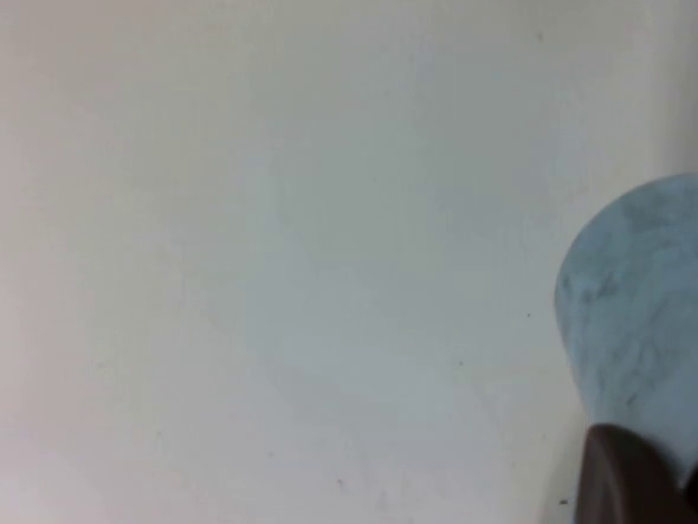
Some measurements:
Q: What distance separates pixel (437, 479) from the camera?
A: 25 centimetres.
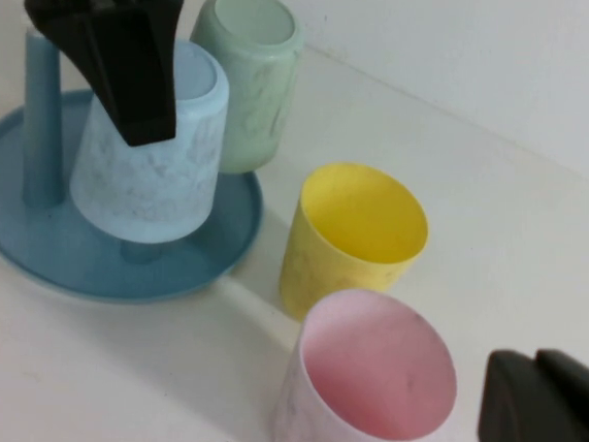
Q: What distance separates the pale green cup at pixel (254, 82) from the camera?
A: 33 centimetres.
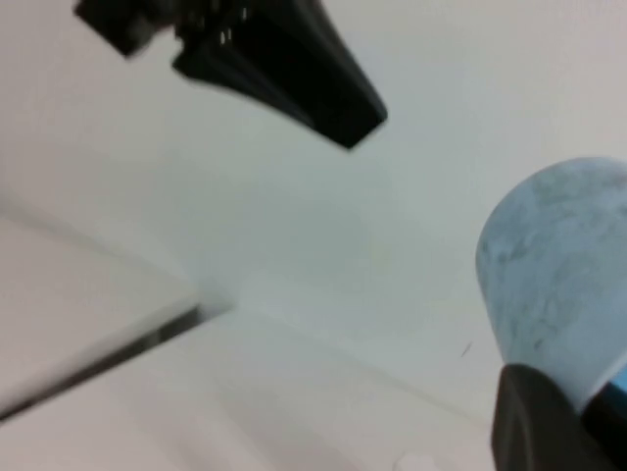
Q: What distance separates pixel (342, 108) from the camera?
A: 22 centimetres.
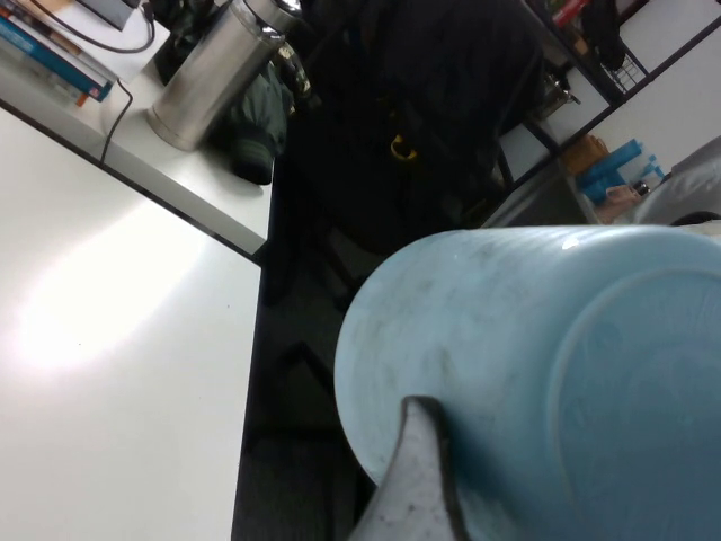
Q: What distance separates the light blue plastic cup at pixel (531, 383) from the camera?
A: 11 centimetres.
